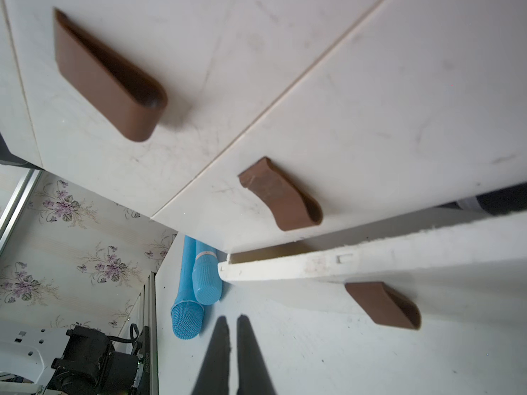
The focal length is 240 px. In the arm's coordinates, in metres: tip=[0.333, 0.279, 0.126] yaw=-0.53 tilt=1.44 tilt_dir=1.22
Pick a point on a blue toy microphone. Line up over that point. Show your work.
Blue toy microphone: pixel (188, 310)
Going straight down, the gripper lands at: (395, 386)
Gap right in the picture ≈ -0.226 m
Gap up in the picture ≈ 0.123 m
Picture right, in the arm's axes = (cos(yaw), sin(yaw)) = (cos(-0.53), sin(-0.53)) = (0.863, -0.506)
Picture up, in the arm's axes = (-sin(yaw), cos(yaw)) = (0.506, 0.863)
Move = gap right × picture right + gap up × picture up = -0.226 × (0.863, -0.506) + 0.123 × (0.506, 0.863) = (-0.133, 0.221) m
New position = tip + move = (0.333, 0.279) + (-0.133, 0.221) = (0.200, 0.500) m
Distance to move = √((-0.133)² + 0.221²) = 0.258 m
Already lined up (within 0.02 m)? 0.258 ≥ 0.02, so no
